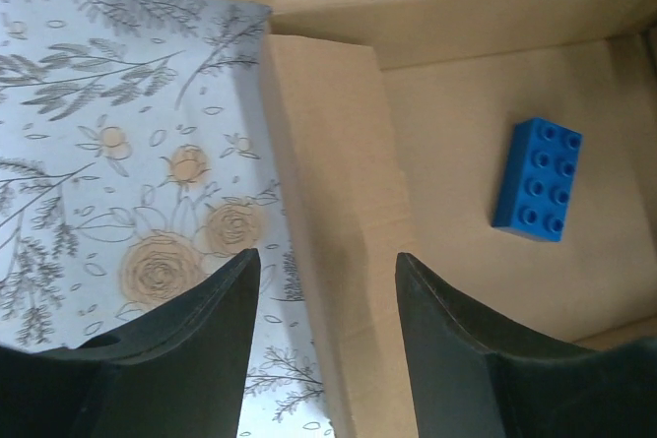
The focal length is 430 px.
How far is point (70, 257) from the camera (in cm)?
20.1
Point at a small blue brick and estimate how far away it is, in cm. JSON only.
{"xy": [535, 194], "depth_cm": 23.0}
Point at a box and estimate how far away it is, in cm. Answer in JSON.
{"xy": [422, 54], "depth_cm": 22.8}
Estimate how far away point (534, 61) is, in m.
0.260
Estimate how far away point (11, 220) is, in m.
0.197
